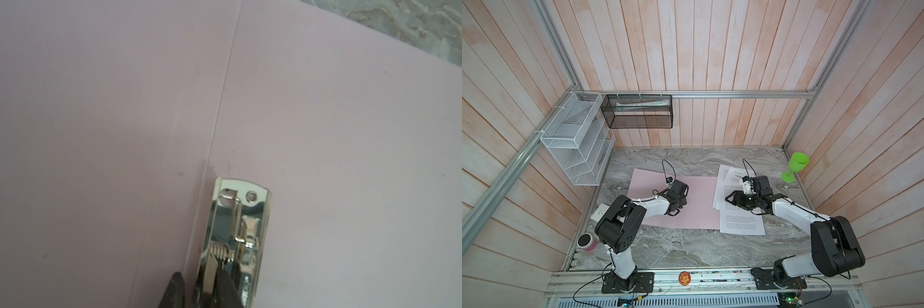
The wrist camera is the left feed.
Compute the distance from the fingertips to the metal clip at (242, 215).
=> Roughly 0.035 meters.
